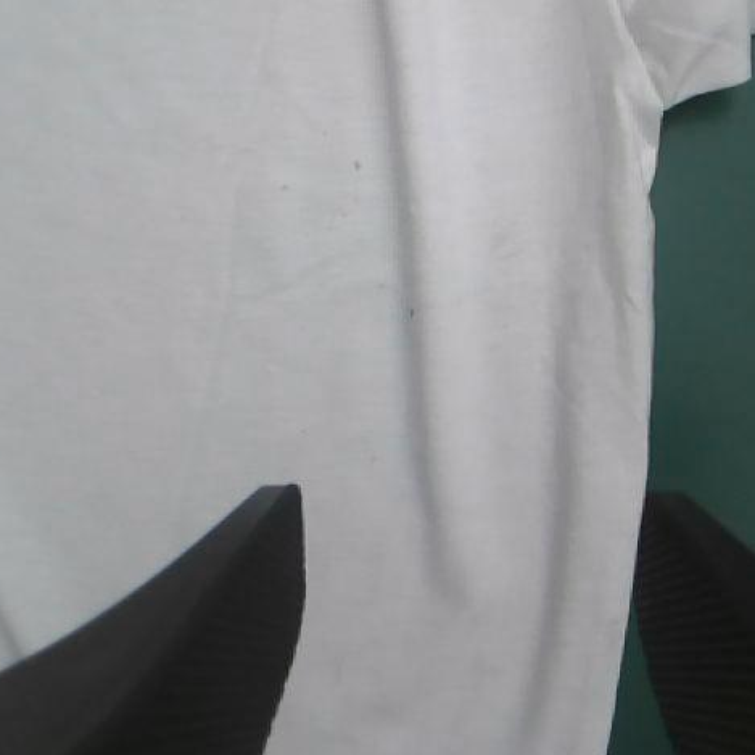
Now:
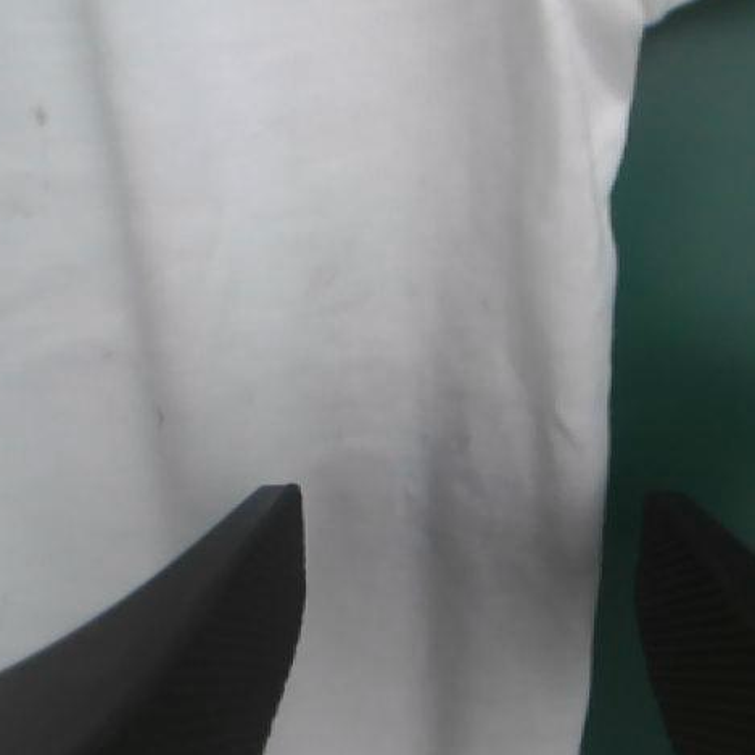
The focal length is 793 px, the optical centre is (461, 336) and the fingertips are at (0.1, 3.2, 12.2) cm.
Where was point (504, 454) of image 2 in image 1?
[598, 323]
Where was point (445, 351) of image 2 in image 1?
[564, 276]
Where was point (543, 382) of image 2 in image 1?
[619, 279]
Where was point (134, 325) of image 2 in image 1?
[397, 270]
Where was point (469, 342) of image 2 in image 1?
[578, 266]
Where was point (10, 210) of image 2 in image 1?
[335, 212]
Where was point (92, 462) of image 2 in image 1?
[367, 345]
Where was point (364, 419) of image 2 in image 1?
[519, 315]
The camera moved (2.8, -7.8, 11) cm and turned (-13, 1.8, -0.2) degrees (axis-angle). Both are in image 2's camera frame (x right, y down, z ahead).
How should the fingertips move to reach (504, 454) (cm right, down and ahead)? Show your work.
In image 1: (598, 323)
Lens distortion: small
Corrected for the turn = (598, 323) rotated by (13, -1.8, 0.2) degrees = (576, 140)
Parallax in y = 140 - 454 = -314 px
Pixels from centre = 140 - 336 = -196 px
Depth = (focal length · move down - pixels from centre · move ahead) / parallax = (793 · (-7.8) - (-196) · 11) / (-314) = (-6185.4 - (-2156)) / (-314) = -4029.4 / (-314) = 12.8 cm
Right of the camera = (x - centre x) · depth / focal length = (504 - 461) · 12.8 / 793 = 0.7 cm
Down from the camera = (y - centre y) · depth / focal length = (454 - 336) · 12.8 / 793 = 1.9 cm
Offset = (right, down, depth) - fingertips = (0.7, 1.9, 12.8) - (0.1, 3.2, 12.2) = (0.6, -1.3, 0.6) cm
Between the fingers? maybe
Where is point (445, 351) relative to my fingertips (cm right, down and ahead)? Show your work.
In image 1: (564, 276)
Lens distortion: small
Corrected for the turn = (564, 276) rotated by (13, -1.8, 0.2) degrees = (543, 90)
Parallax in y = 90 - 351 = -261 px
Pixels from centre = 90 - 336 = -246 px
Depth = (focal length · move down - pixels from centre · move ahead) / parallax = (793 · (-7.8) - (-246) · 11) / (-261) = (-6185.4 - (-2706)) / (-261) = -3479.4 / (-261) = 13.3 cm
Right of the camera = (x - centre x) · depth / focal length = (445 - 461) · 13.3 / 793 = -0.3 cm
Down from the camera = (y - centre y) · depth / focal length = (351 - 336) · 13.3 / 793 = 0.3 cm
Offset = (right, down, depth) - fingertips = (-0.3, 0.3, 13.3) - (0.1, 3.2, 12.2) = (-0.4, -2.9, 1.1) cm
Between the fingers? no
